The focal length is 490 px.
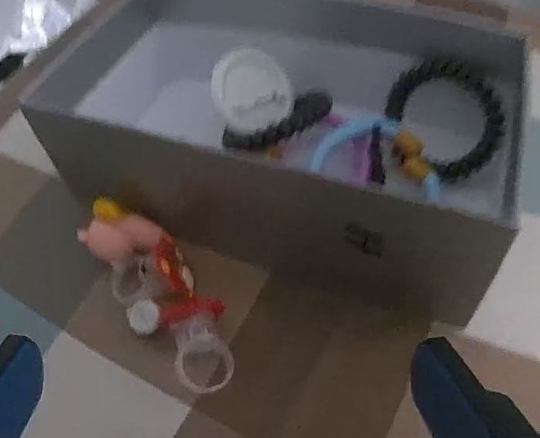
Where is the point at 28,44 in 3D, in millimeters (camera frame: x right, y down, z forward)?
(-545, -399, 961)

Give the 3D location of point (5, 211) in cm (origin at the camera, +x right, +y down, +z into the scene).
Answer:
(-13.0, -0.3, 21.5)

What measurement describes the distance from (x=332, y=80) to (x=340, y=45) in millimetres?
19

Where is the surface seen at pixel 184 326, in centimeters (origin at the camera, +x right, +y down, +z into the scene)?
(-2.9, 3.7, 16.1)

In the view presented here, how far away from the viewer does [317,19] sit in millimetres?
195

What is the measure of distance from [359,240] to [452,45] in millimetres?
95

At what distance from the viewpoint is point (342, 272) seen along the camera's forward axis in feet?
0.527

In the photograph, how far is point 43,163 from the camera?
9.14 inches

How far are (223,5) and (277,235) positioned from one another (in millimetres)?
117

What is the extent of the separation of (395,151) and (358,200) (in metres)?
0.078

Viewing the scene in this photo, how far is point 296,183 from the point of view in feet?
0.436

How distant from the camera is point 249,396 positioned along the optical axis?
15.5 centimetres

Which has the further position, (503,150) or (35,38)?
(35,38)

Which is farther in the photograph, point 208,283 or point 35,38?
point 35,38

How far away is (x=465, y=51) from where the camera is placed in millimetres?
175

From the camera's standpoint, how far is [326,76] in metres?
0.216

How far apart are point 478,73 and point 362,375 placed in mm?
125

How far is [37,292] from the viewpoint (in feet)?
0.612

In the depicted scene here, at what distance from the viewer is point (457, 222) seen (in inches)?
4.64

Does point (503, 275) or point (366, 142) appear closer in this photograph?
point (503, 275)

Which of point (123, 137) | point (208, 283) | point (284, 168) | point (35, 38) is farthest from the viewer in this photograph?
point (35, 38)

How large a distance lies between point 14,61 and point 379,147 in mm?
1030

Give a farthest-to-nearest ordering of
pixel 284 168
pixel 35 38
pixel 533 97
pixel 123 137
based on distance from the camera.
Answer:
pixel 35 38 > pixel 533 97 > pixel 123 137 > pixel 284 168
